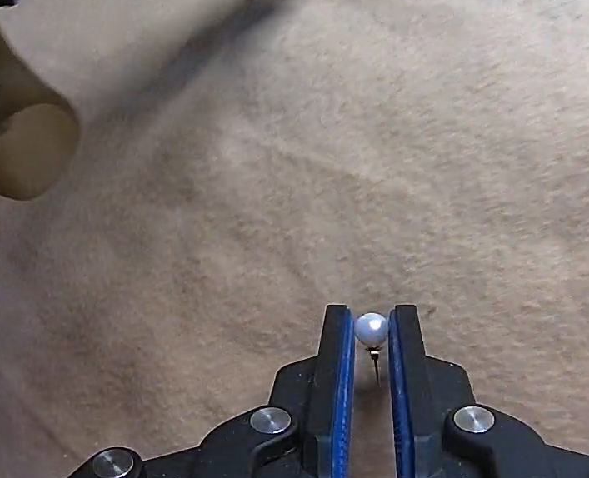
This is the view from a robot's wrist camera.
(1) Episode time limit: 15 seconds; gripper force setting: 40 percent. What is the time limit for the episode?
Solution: The episode time limit is 15 seconds.
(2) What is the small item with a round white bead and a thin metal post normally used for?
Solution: Wearing as jewelry
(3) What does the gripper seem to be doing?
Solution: It seems to be picking up or holding a small pearl stud between its jaws.
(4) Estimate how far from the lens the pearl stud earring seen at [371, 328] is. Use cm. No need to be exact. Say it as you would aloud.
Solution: Twelve centimetres.
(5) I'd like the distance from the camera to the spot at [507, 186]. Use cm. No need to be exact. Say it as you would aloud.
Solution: Thirteen centimetres.
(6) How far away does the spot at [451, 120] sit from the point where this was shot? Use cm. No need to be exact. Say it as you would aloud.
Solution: Fourteen centimetres.
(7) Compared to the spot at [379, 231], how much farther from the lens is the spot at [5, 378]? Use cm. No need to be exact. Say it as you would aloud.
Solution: Four centimetres.
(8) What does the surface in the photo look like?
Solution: It is a plain tan or beige surface with a slightly rough, fabric-like texture.
